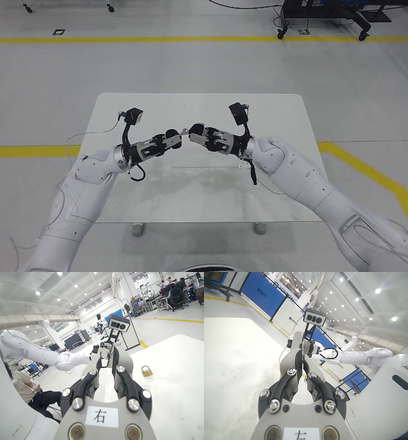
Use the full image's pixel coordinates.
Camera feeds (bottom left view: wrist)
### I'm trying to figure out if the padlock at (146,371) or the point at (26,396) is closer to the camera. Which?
Looks like the padlock at (146,371).

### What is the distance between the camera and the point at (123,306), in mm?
6244 mm or so.

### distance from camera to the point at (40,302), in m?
3.943 m from the camera.

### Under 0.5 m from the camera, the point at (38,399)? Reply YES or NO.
NO.

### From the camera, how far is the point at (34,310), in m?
It's 4.054 m away.

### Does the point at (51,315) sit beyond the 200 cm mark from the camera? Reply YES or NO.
YES.

